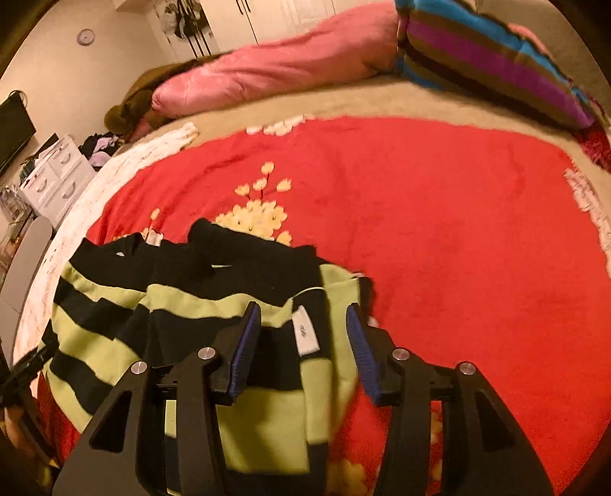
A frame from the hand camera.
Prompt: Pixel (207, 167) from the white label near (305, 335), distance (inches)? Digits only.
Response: 11.3

